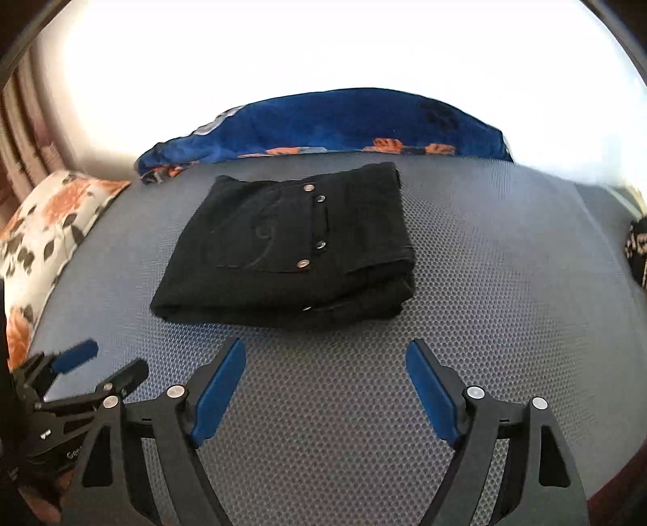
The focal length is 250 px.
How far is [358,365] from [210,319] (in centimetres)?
14.2

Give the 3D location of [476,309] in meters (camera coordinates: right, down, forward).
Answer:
(0.146, 0.034, 0.206)

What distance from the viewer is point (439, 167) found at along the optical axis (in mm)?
365

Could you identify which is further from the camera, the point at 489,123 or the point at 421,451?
the point at 489,123

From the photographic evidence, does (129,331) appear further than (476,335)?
Yes

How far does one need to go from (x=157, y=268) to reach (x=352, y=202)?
27.4cm

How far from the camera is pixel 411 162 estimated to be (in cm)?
37.9

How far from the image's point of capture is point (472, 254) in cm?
25.0

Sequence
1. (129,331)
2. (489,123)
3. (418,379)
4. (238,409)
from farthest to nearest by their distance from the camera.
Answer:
(489,123)
(129,331)
(238,409)
(418,379)

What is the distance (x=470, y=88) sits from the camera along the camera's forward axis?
0.321 m

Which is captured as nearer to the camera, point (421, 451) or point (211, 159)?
point (421, 451)

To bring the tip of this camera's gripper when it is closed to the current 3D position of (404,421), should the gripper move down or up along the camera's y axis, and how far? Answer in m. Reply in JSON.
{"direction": "down", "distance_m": 0.074}

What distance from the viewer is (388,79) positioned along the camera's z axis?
35.5 cm

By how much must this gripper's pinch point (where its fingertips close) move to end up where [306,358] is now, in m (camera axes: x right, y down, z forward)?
(-0.016, 0.033, 0.069)

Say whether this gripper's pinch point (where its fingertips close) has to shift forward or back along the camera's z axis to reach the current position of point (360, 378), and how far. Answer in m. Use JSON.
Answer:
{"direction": "forward", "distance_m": 0.054}

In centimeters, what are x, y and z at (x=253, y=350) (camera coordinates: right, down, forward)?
(-6.2, 6.7, 20.7)

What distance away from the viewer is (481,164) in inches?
14.60

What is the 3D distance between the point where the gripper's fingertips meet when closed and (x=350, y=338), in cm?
8.0

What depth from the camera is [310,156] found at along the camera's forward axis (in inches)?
16.52

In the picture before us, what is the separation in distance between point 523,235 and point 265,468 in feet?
1.281

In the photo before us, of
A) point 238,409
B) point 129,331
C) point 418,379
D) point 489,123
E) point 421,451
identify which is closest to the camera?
point 418,379

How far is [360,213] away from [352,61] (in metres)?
0.351

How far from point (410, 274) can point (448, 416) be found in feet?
0.489

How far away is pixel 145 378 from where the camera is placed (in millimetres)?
127

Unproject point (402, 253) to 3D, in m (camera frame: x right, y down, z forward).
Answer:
(0.063, -0.016, 0.194)

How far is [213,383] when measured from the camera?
0.079 m

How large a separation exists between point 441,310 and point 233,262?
0.674 ft
